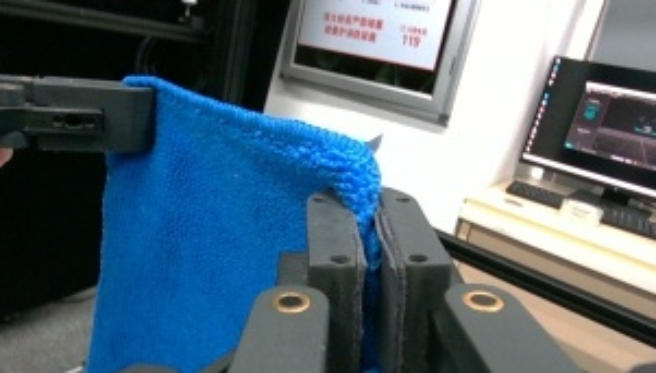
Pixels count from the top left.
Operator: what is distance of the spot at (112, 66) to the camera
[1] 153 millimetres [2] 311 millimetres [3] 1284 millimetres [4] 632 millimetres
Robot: [3] 1284 millimetres
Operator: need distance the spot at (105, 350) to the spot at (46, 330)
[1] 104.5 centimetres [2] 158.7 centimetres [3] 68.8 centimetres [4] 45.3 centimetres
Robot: [2] 158.7 centimetres
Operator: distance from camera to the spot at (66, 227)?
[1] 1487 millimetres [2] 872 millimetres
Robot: [1] 1487 millimetres
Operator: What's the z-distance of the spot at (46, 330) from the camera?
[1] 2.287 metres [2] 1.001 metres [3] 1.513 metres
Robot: [3] 1.513 metres
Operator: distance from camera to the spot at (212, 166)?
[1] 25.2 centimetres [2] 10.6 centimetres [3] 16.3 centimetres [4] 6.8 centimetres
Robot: [3] 16.3 centimetres
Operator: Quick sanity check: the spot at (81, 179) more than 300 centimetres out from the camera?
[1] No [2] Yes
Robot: [1] No
